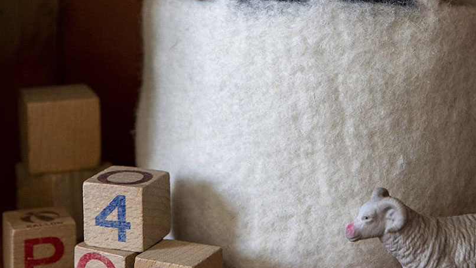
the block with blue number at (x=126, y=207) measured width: 0.042 meters
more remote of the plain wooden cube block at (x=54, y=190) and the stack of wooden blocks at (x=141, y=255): the plain wooden cube block
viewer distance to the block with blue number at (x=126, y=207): 0.553 meters
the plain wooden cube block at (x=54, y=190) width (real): 0.037 meters
